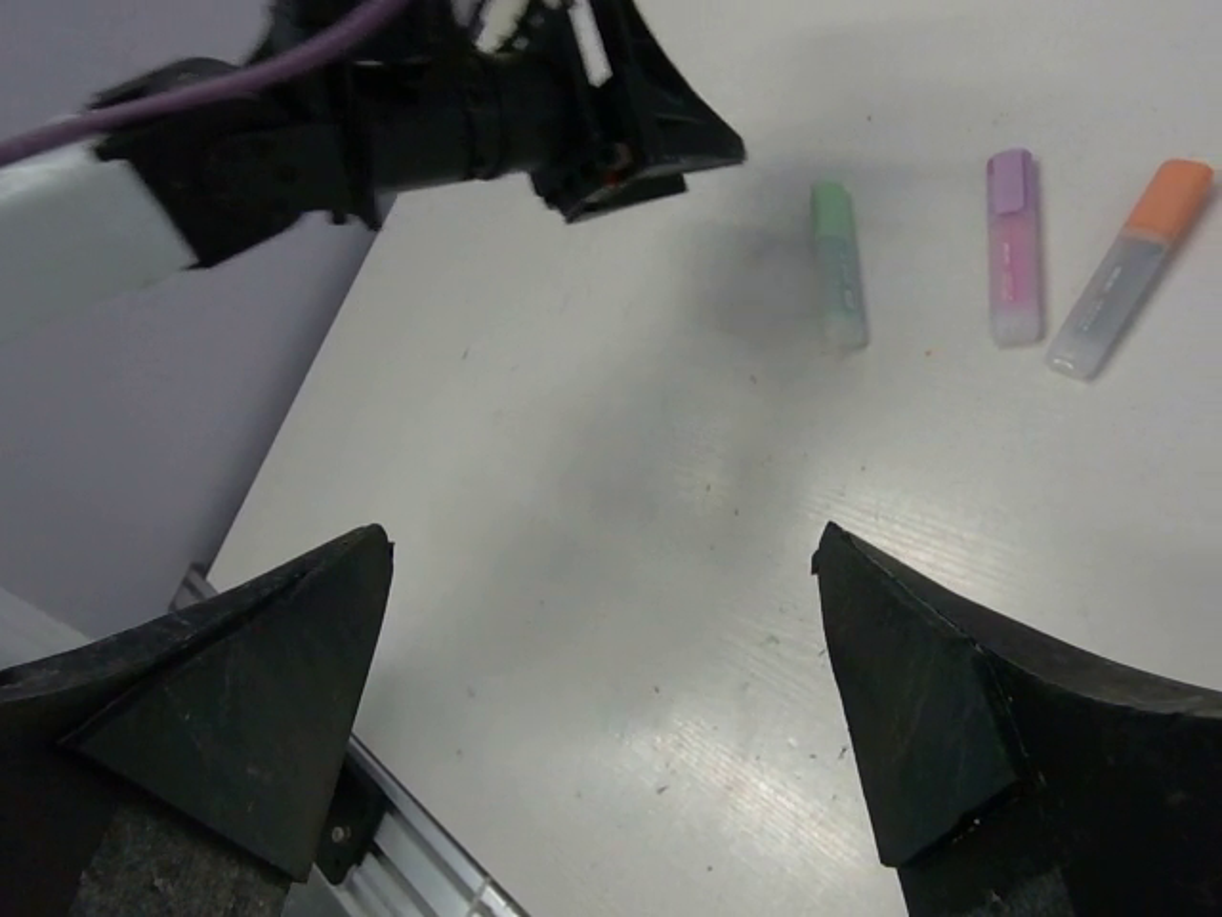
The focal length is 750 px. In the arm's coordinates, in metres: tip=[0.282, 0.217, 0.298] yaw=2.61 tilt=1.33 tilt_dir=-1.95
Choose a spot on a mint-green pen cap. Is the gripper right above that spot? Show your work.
Mint-green pen cap: pixel (829, 195)
Spot straight below the gripper: (938, 688)
Gap right in the image ≈ -0.015 m
Gap up in the image ≈ 0.306 m
Image right, in the arm's axes = (cos(yaw), sin(yaw)) = (cos(2.61), sin(2.61)) = (-0.862, 0.507)
Image up, in the arm's axes = (-sin(yaw), cos(yaw)) = (-0.507, -0.862)
Move = gap right * image right + gap up * image up = -0.015 * (-0.862, 0.507) + 0.306 * (-0.507, -0.862) = (-0.142, -0.271) m
Goal = tip + move = (0.282, 0.217) + (-0.142, -0.271) = (0.140, -0.054) m
Length of the move = sqrt((-0.142)^2 + (-0.271)^2) = 0.306 m
Lined up (within 0.02 m)? 0.306 >= 0.02, so no
